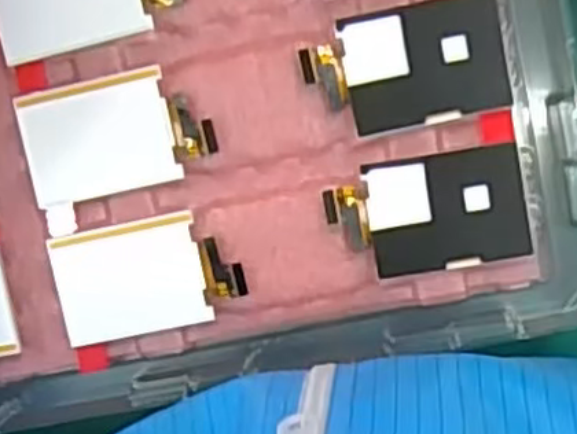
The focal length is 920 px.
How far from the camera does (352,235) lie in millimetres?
278

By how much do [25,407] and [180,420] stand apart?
2.70 inches

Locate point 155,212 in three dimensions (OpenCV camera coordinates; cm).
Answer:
(-4.1, -0.1, 28.5)

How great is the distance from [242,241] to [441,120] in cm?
7.0

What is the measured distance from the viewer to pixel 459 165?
0.272 meters

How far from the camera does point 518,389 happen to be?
9.84 inches

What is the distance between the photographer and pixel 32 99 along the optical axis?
279 millimetres

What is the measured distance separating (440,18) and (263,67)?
0.053 m

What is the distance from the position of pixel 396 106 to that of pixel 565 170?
0.058m

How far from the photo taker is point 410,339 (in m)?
0.293

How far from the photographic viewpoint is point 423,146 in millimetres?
277

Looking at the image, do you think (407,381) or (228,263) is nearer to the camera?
(407,381)

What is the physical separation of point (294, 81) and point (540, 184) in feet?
0.268

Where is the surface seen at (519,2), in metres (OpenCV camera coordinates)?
(0.070, -0.065, 0.282)

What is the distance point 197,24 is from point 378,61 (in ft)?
0.182

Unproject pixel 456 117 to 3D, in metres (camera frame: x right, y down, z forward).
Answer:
(0.049, -0.029, 0.271)

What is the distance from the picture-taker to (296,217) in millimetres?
283

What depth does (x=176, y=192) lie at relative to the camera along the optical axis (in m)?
0.284

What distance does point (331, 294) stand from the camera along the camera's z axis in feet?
0.935

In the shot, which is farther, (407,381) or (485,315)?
(485,315)

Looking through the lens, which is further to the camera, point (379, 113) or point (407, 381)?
point (379, 113)
